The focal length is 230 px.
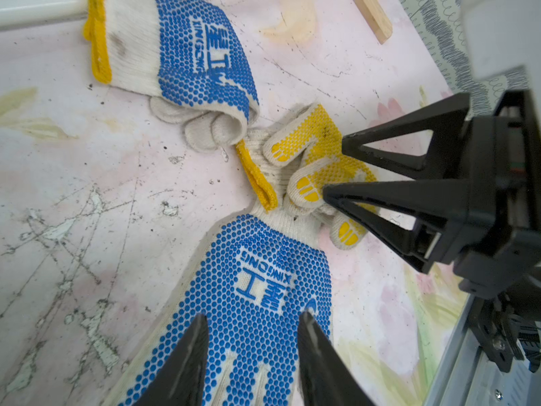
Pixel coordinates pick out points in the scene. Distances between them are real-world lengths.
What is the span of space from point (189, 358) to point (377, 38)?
0.468 m

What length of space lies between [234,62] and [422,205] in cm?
17.0

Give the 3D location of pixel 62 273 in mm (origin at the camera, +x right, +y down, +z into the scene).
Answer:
(-121, 38, 124)

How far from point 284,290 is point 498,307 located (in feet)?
1.049

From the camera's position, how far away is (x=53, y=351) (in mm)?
115

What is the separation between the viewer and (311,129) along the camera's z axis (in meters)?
0.223

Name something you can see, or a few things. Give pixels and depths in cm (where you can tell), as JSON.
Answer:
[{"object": "flat blue-dotted glove", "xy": [260, 281], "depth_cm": 17.5}, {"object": "crumpled yellow-dotted glove", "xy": [312, 154]}]

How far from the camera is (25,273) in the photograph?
4.57 inches

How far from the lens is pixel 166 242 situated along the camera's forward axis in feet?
0.508

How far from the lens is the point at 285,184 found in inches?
7.79

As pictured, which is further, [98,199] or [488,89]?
[488,89]

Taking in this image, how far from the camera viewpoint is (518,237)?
0.353 feet

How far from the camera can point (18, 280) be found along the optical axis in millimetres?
114

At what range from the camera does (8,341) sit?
10.8cm

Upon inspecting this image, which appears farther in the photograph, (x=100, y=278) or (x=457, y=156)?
(x=457, y=156)

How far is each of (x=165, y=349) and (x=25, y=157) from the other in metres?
0.139

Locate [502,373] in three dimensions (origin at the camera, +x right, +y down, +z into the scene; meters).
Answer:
(0.277, 0.191, 0.301)

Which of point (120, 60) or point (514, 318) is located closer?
point (120, 60)
